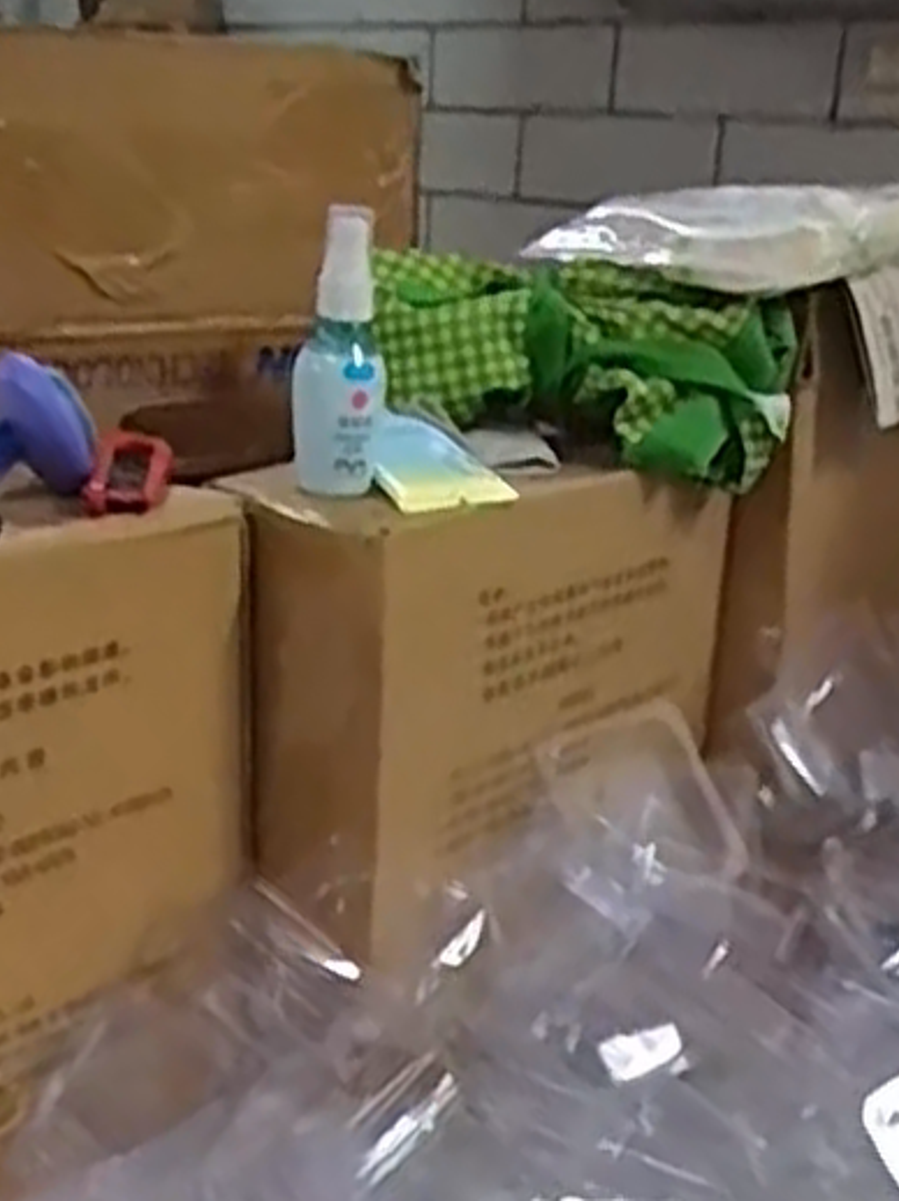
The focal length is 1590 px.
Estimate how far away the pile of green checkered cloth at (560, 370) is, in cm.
78.1
